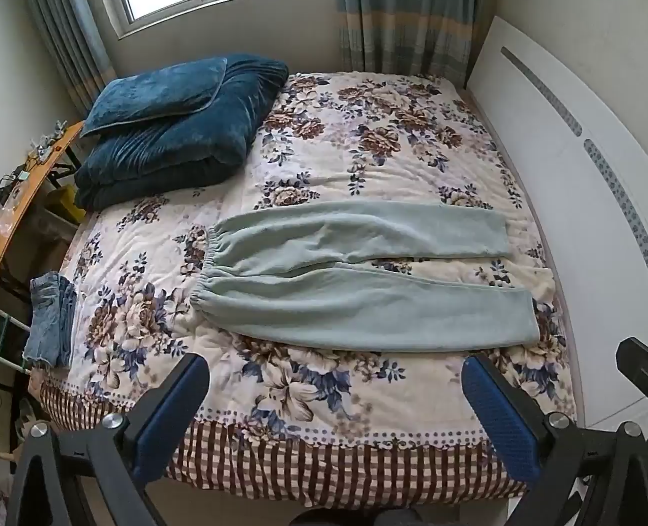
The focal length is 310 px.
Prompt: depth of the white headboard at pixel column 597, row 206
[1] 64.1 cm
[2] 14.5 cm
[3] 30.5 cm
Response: [1] 64.1 cm

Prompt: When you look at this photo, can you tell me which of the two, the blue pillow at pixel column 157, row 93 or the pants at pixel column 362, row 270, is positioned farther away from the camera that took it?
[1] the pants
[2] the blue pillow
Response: [2] the blue pillow

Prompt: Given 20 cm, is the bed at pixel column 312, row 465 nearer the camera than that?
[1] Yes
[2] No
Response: [2] No

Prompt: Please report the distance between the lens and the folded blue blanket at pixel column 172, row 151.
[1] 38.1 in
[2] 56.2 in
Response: [1] 38.1 in

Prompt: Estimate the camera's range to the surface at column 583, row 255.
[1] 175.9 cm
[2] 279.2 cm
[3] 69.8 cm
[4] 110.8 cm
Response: [3] 69.8 cm

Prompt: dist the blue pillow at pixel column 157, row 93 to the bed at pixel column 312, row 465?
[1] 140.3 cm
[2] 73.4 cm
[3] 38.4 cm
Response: [1] 140.3 cm

